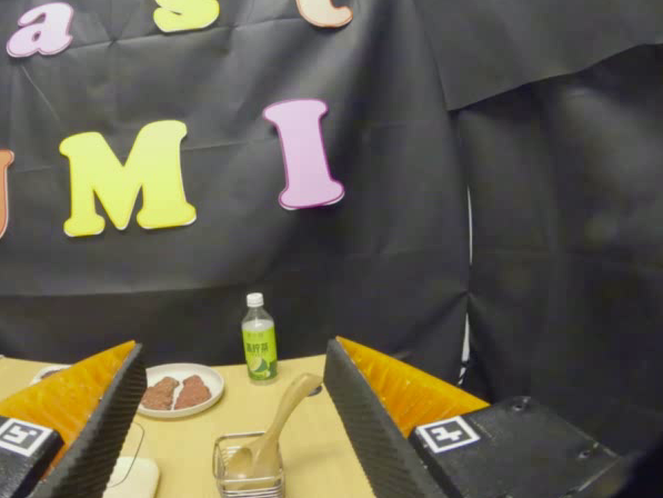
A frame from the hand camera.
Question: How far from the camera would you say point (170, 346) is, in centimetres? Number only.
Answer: 83.8

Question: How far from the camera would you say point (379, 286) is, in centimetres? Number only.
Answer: 95.2

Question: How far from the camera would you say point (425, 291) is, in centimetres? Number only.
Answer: 98.3

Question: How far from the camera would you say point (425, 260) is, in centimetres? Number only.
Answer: 97.1

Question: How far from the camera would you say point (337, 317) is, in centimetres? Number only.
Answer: 93.7

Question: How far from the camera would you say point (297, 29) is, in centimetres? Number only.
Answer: 83.3

